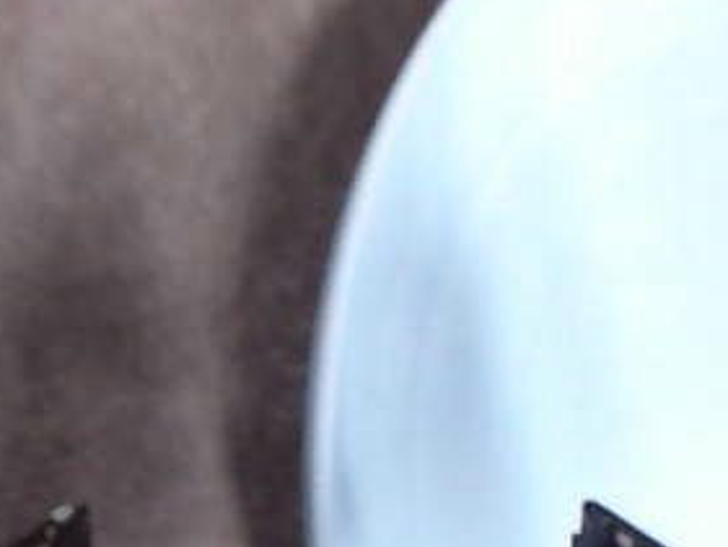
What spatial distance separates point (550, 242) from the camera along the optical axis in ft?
0.574

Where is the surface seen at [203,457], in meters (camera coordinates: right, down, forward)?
(-0.021, 0.024, 0.153)

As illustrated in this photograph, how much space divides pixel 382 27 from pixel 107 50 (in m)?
0.041

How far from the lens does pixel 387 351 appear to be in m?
0.158

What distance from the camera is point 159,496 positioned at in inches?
5.90

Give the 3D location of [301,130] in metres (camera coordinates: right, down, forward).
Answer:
(-0.009, -0.020, 0.166)

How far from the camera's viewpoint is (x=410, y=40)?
0.176m

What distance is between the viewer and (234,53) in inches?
6.46

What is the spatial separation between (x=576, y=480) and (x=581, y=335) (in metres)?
0.021

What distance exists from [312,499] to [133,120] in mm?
57

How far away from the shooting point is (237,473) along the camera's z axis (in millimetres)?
155

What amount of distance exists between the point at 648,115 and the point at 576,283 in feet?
0.101

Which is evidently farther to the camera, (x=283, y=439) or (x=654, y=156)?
(x=654, y=156)

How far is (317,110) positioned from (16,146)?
0.042 metres

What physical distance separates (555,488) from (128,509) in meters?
0.061

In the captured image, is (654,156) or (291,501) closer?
(291,501)

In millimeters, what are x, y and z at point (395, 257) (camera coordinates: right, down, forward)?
(4, -2, 160)

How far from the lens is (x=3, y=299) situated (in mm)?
146

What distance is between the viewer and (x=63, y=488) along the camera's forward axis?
0.477ft

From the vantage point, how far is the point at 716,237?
188 mm
